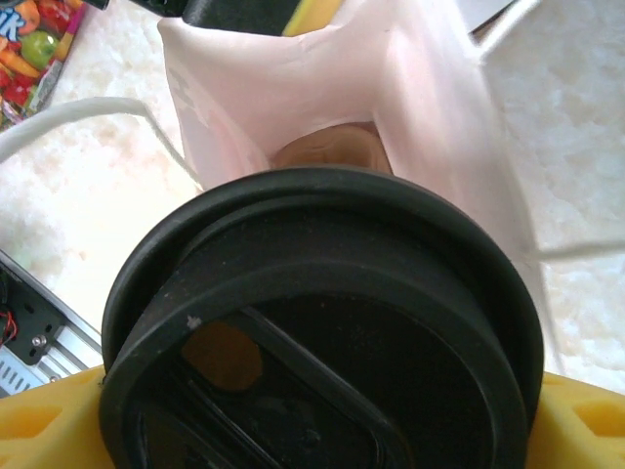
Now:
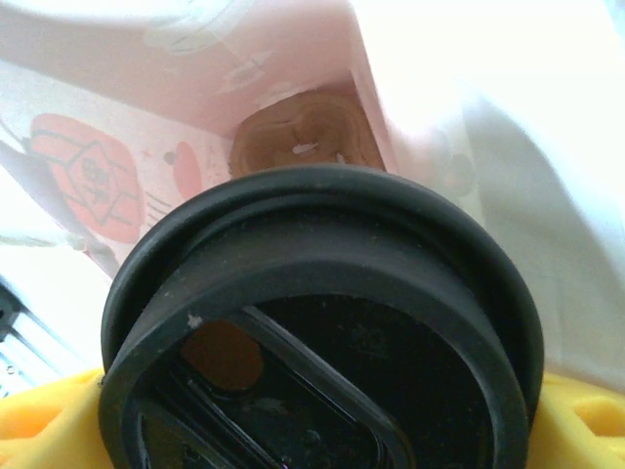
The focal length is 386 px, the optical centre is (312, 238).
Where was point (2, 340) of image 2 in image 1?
[46, 353]
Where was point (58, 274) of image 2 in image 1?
[103, 289]
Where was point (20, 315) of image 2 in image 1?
[65, 329]
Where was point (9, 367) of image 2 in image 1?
[52, 378]
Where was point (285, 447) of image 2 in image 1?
moved
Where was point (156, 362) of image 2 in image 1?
on the gripper
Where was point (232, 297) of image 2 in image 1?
on the gripper
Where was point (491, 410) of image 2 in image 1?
on the gripper
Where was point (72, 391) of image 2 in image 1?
on the gripper
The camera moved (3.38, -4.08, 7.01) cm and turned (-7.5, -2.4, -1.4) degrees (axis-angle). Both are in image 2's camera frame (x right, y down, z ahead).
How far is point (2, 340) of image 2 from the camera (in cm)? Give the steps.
In image 1: (46, 353)
Lens distortion: small
Without the rotation = (46, 353) rotated by (7.5, 2.4, 1.4) degrees = (74, 292)
Shift in x = 74 - 2 = 72 px
Pixels from centre = 74 - 312 = -238 px
Depth = (focal length · move right - pixels from centre · move ahead) / shift = (386 · 3.38 - (-238) · 7.01) / 72 = (1304.68 - (-1668.38)) / 72 = 2973.06 / 72 = 41.3 cm
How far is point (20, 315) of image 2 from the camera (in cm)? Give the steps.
In image 1: (65, 329)
Lens distortion: small
Without the rotation = (65, 329) rotated by (7.5, 2.4, 1.4) degrees = (90, 270)
Shift in x = 90 - 20 = 70 px
Pixels from centre = 90 - 312 = -222 px
Depth = (focal length · move right - pixels from centre · move ahead) / shift = (386 · 3.38 - (-222) · 7.01) / 70 = (1304.68 - (-1556.22)) / 70 = 2860.9 / 70 = 40.9 cm
